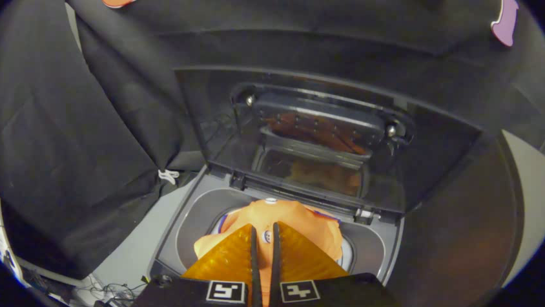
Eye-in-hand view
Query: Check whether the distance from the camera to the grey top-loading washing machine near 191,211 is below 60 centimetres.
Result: Yes
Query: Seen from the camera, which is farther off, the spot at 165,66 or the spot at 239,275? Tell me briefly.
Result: It's the spot at 165,66.
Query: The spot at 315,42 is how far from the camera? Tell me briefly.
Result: The spot at 315,42 sits about 40.4 centimetres away.
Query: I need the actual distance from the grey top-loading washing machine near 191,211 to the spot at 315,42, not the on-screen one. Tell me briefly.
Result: roughly 47.0 centimetres
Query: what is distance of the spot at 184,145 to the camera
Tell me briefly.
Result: It's about 100.4 centimetres away.
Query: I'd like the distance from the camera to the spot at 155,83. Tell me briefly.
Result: It's roughly 64.5 centimetres from the lens.
